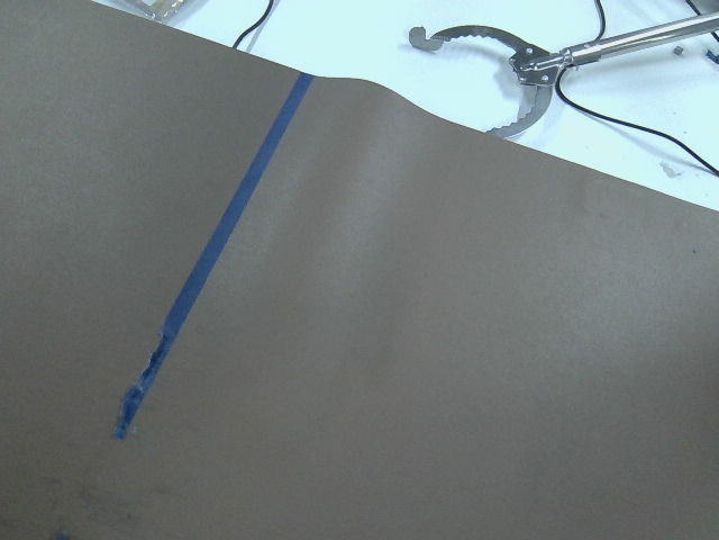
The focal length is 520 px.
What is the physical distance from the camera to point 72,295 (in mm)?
286

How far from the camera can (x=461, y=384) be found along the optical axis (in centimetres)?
28.1

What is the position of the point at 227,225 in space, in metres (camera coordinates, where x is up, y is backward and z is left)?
(0.028, -0.311, 0.079)

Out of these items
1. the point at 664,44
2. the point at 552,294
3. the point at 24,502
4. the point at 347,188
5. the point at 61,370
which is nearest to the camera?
the point at 24,502

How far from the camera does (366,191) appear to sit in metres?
0.328

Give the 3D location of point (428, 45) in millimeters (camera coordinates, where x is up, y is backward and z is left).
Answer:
(225, -518, -68)

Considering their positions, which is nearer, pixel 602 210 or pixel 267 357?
pixel 267 357

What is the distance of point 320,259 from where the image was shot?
306mm

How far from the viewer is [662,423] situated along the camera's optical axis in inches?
11.04

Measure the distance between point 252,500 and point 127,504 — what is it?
5.8 centimetres

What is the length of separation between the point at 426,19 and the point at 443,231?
0.326 metres

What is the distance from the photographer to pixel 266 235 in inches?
12.20

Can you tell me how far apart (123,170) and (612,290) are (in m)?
0.306

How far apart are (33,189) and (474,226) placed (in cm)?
26.7

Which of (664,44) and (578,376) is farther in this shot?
(664,44)

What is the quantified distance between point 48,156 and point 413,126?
0.762 ft

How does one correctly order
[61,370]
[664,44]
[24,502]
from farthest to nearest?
[664,44]
[61,370]
[24,502]

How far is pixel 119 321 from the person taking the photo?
282 millimetres

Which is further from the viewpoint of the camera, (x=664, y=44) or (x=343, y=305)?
(x=664, y=44)

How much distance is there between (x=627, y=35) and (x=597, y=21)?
6.7cm

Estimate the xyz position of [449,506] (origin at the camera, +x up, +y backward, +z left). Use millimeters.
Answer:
(-114, -256, -44)

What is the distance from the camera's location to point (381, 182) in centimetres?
33.2

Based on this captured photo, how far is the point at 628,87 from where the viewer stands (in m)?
0.519
